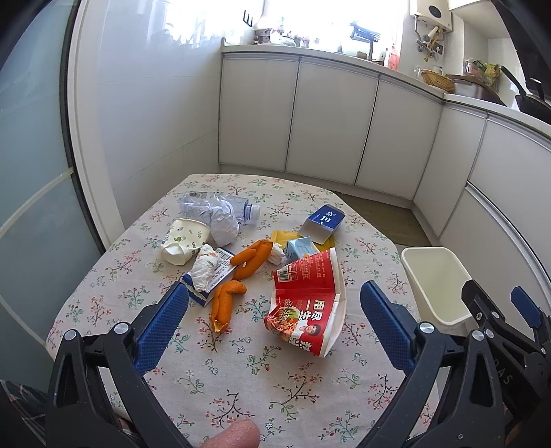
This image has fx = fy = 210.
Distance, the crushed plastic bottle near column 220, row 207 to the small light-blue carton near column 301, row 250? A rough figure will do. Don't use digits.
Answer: One hundred sixty-four millimetres.
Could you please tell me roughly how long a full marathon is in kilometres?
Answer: A full marathon is about 42.2 kilometres long.
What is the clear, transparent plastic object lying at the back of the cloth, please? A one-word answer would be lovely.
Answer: Bottle
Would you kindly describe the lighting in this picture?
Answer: The scene is brightly lit, with strong daylight coming from the window at the back.
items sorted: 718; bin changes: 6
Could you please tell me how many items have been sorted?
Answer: 718 items have been sorted.
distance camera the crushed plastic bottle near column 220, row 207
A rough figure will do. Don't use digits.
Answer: Three hundred seventy-nine millimetres.
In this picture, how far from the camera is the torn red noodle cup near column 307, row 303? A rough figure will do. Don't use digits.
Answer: Two hundred sixty-seven millimetres.
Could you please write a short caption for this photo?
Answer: Assorted litter and scraps lie on a patterned cloth in a kitchen, with black and blue gripper arms in the foreground.
